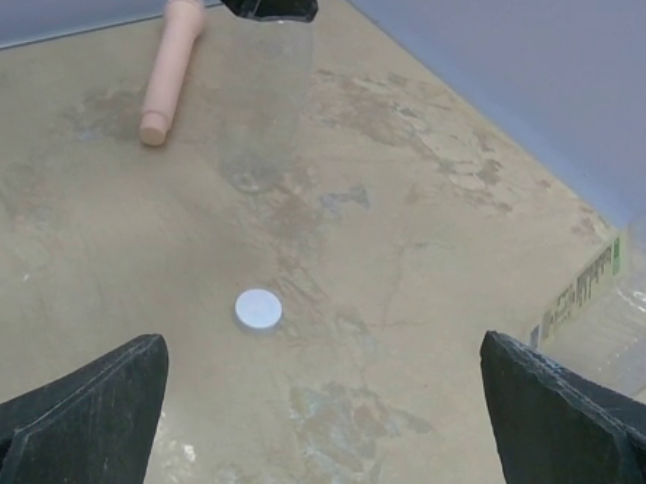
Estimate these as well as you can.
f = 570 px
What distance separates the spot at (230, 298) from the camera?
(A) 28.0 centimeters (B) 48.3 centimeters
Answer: B
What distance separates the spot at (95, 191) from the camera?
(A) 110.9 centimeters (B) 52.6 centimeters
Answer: B
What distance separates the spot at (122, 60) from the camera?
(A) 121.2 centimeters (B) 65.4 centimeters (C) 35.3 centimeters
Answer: B
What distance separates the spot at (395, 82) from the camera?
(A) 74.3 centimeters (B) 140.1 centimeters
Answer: A
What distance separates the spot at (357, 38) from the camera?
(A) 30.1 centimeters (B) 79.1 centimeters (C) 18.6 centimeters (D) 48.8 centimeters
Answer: B
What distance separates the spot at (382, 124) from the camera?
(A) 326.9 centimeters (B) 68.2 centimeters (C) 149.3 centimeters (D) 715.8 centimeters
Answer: B
